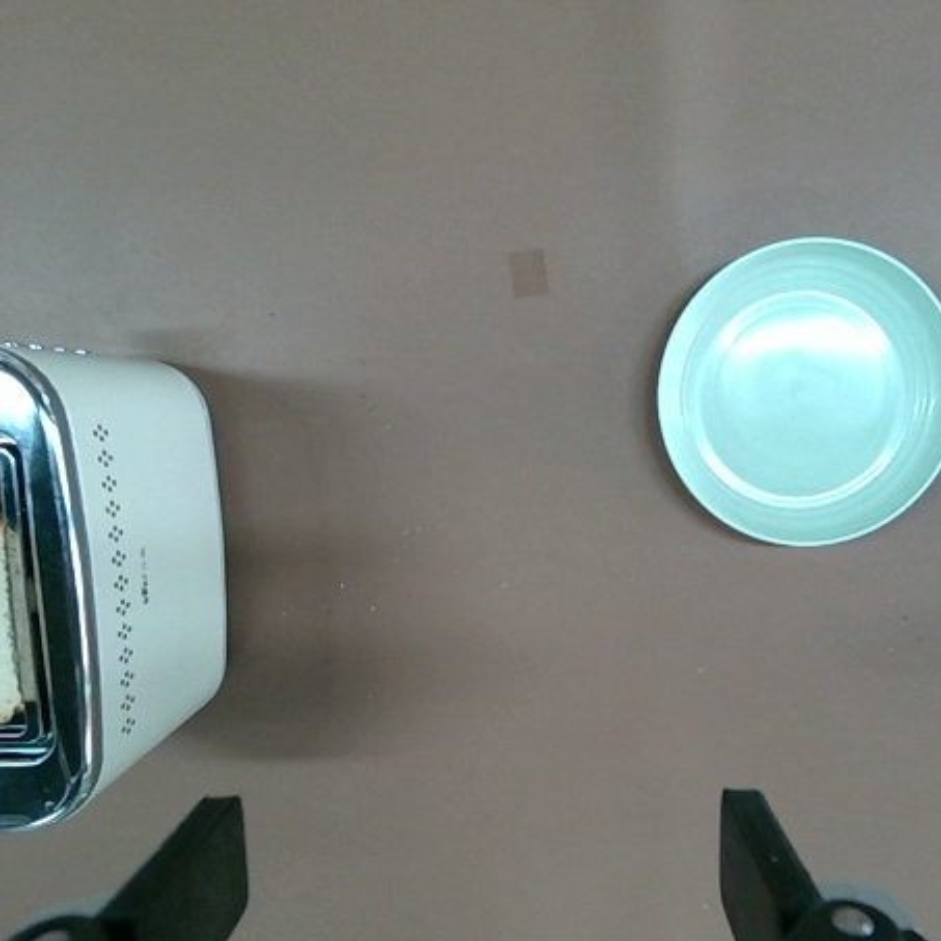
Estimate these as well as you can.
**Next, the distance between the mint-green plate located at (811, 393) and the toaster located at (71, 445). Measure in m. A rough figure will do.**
0.44

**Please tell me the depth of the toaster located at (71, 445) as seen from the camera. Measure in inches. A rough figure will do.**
15

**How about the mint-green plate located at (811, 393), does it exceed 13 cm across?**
yes

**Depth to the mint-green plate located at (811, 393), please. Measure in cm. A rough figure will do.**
54

